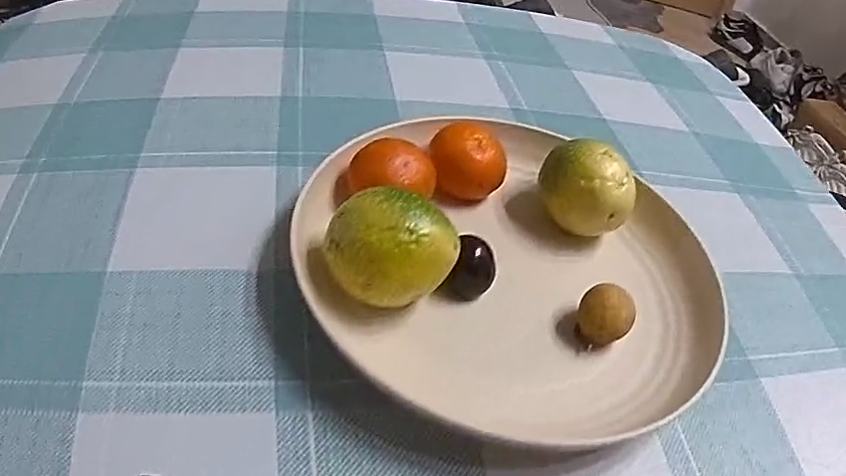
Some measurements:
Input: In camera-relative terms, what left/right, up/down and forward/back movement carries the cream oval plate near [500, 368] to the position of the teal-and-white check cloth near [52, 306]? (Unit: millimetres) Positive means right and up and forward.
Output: (-202, 27, -22)
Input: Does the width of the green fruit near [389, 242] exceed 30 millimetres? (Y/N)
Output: Y.
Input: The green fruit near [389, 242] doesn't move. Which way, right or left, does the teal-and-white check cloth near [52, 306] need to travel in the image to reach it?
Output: right
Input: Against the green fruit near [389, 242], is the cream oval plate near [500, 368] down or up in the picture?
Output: down
